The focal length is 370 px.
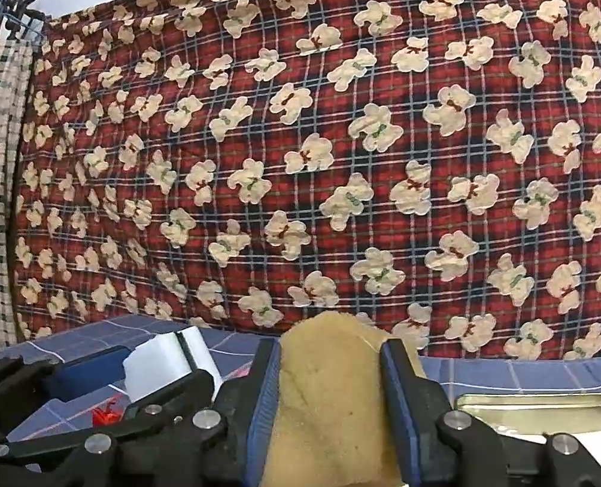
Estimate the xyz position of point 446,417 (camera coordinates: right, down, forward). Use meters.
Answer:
(0.034, 0.041, 0.074)

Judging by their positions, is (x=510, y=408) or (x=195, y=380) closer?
(x=195, y=380)

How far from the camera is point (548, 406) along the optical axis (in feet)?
0.807

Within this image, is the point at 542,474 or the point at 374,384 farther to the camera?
the point at 374,384

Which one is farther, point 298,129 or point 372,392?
point 298,129

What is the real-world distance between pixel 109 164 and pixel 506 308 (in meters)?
0.774

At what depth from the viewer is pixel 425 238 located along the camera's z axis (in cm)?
49.4

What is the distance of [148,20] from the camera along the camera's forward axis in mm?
627

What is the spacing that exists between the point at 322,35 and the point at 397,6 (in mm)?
132

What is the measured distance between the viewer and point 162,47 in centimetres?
64.1

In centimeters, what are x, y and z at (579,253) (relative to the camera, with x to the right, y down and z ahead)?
(40.5, 1.2, 42.5)

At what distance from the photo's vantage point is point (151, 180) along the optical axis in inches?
25.13

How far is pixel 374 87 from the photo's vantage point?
1.620 ft

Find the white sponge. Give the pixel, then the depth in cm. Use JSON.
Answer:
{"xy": [168, 363], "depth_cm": 16.3}

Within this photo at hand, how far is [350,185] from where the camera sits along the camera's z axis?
1.688ft

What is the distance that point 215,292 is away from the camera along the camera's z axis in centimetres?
61.8

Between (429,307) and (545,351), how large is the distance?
0.203m

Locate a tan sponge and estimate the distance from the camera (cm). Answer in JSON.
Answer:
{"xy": [333, 410], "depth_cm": 9.2}

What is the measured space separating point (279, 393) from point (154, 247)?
2.011 feet
